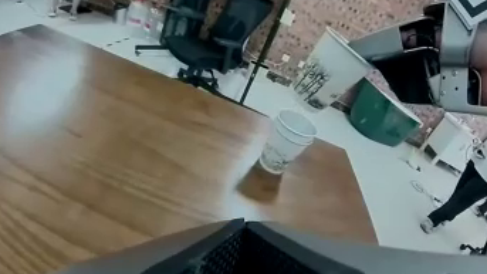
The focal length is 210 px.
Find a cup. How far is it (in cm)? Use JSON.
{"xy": [294, 131], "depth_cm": 33.1}
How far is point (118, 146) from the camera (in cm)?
30.0
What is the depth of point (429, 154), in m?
2.991
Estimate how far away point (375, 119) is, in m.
2.524
